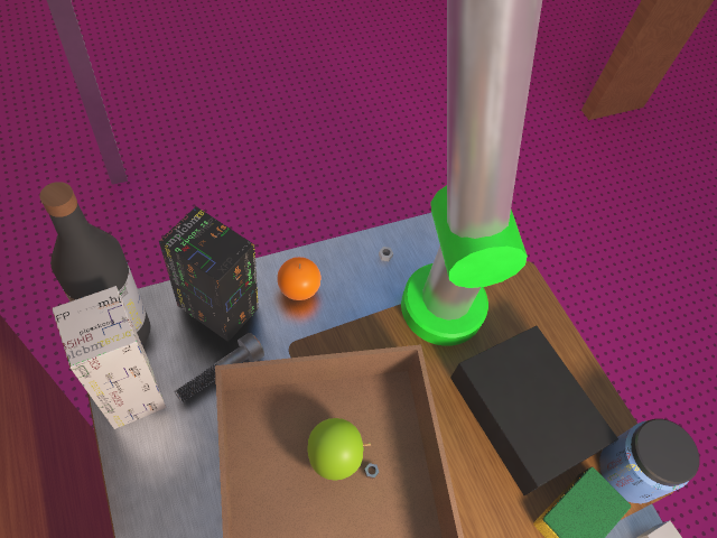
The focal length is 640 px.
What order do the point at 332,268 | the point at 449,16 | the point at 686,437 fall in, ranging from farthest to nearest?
the point at 332,268, the point at 686,437, the point at 449,16

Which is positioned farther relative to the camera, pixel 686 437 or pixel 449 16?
pixel 686 437

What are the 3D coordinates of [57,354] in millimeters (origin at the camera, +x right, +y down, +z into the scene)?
(-841, 240, 1796)

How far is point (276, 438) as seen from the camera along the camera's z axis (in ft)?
2.681

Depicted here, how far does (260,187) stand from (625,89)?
1414 millimetres

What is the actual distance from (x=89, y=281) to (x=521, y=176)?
73.96 inches

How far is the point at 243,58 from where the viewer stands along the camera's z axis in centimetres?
248.3

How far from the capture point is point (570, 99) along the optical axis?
8.393 feet

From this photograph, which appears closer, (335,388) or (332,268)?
(335,388)

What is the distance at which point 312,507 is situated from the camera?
2.555 feet

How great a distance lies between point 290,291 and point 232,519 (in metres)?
0.300

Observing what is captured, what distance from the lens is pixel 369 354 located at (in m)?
0.813

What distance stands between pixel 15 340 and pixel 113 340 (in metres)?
0.341

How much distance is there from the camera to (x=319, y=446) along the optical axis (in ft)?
2.467

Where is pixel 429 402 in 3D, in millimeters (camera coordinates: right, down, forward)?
(87, 164, 787)

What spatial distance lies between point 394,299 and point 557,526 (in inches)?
14.42

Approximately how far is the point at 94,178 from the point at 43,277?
38.8 centimetres

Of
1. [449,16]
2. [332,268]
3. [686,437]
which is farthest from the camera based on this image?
[332,268]

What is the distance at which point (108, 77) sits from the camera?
2358mm

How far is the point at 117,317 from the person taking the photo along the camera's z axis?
0.667 metres

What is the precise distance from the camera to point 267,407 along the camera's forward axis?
0.837 metres

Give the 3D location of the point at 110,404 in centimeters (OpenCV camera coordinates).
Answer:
(-28.7, 15.6, 74.2)

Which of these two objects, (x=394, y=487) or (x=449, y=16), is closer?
(x=449, y=16)
